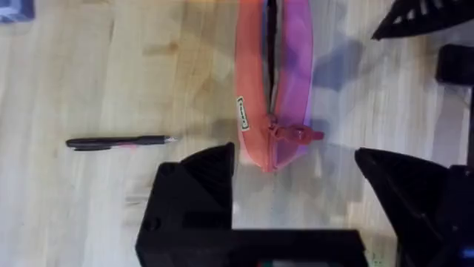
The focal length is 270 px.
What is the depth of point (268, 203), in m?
0.33
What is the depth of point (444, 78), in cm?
31.8
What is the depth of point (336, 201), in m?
0.32
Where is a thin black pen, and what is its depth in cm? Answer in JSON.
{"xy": [119, 141], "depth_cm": 33.9}
